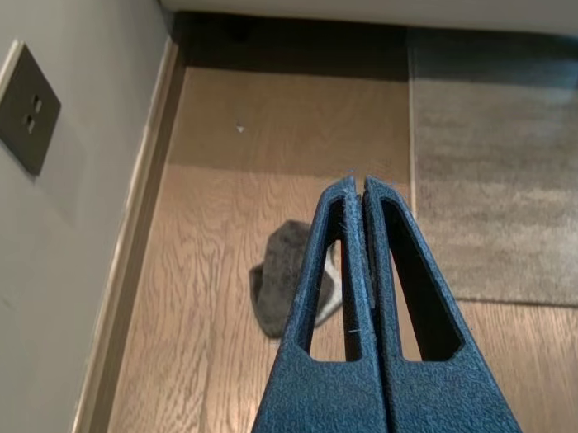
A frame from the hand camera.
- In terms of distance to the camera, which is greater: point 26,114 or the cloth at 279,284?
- the cloth at 279,284
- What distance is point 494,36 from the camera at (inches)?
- about 39.3 inches
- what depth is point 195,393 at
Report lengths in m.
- about 0.722 metres
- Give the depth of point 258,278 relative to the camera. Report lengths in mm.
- about 789 millimetres
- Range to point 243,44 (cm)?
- about 100.6 centimetres
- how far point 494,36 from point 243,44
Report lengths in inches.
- about 18.4 inches
